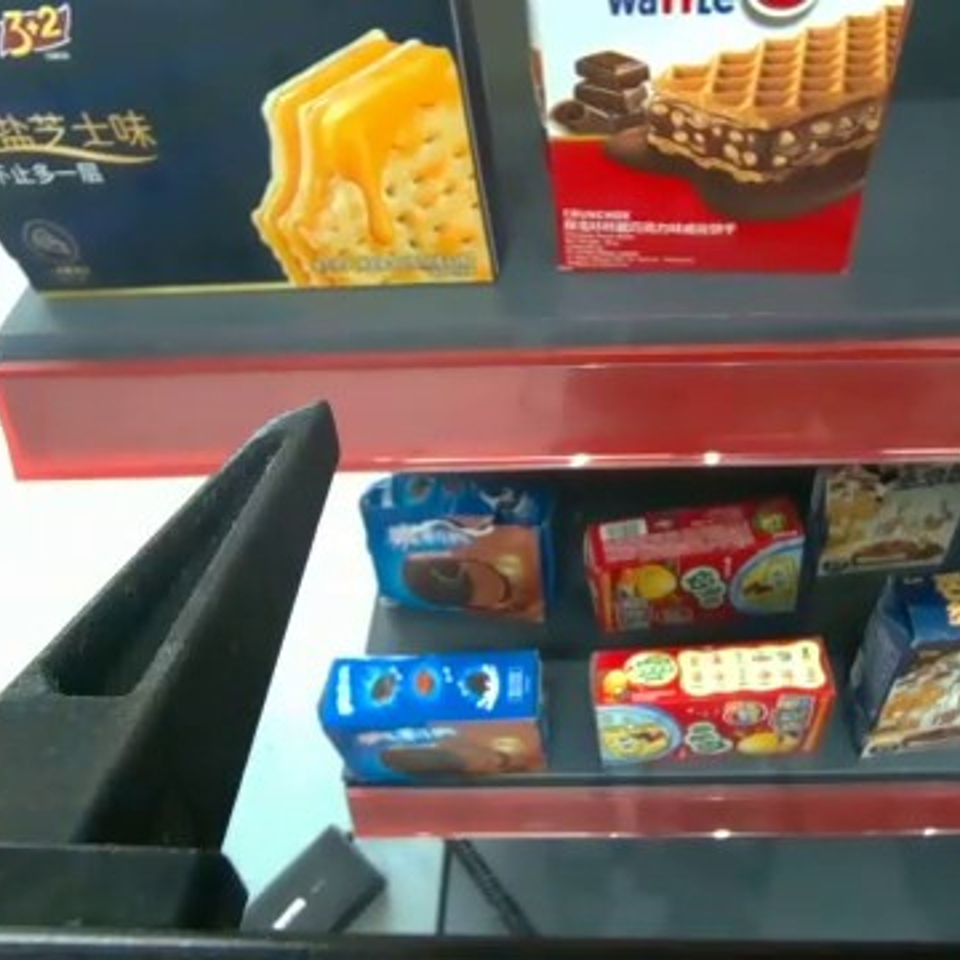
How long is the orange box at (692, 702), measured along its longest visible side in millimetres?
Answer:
141 millimeters.
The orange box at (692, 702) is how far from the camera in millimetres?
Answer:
522 millimeters.
